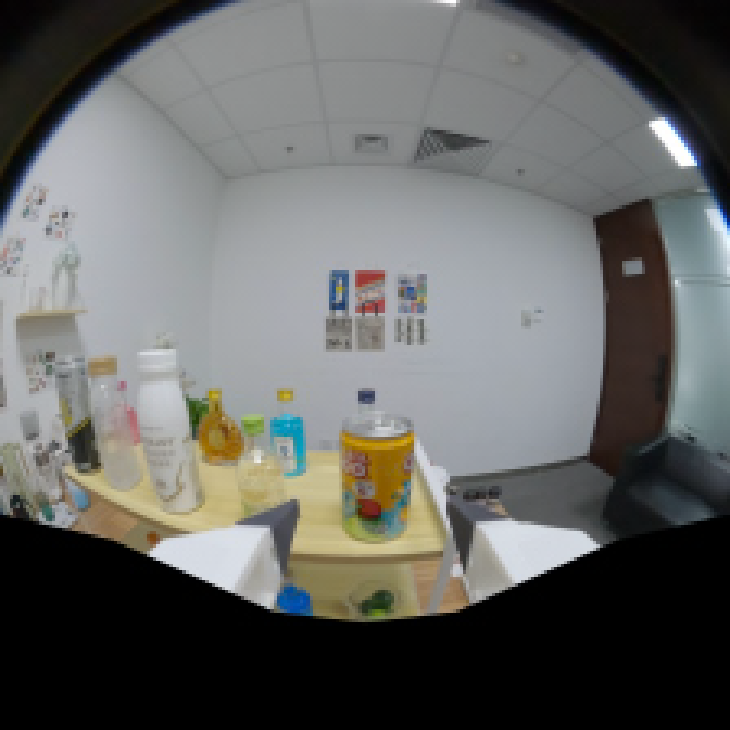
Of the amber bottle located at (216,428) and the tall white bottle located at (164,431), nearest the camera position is the tall white bottle.
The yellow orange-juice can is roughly 5.1 centimeters across.
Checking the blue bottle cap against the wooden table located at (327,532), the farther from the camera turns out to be the blue bottle cap.
